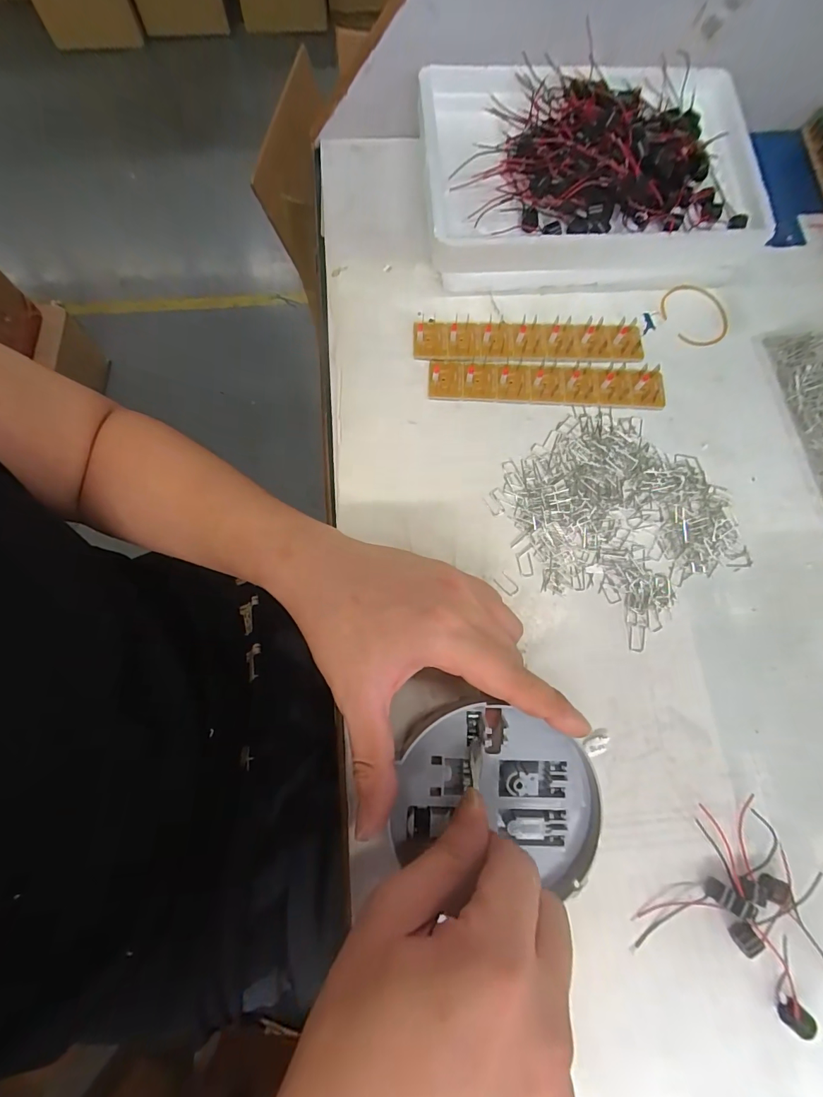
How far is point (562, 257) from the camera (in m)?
0.29
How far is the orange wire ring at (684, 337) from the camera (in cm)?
33.4
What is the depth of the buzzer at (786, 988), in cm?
21.8
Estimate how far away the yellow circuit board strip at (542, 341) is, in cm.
31.8
